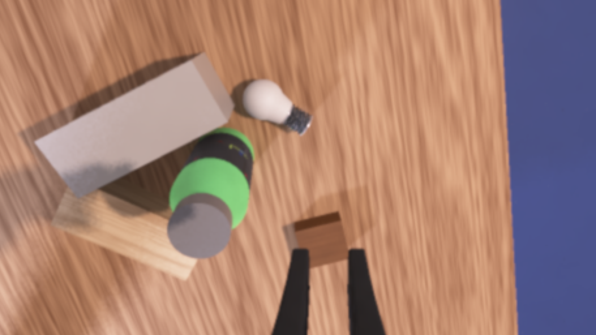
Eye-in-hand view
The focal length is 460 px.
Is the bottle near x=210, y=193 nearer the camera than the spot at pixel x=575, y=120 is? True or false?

true

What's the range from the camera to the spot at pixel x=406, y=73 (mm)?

Roughly 326 mm.

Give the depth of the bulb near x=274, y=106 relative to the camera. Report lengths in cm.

Looks like 30.5 cm.

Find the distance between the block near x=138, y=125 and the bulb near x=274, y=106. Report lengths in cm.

Close to 8.4 cm.

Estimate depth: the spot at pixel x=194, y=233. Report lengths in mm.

225 mm, roughly.

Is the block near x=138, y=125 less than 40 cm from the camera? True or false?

true

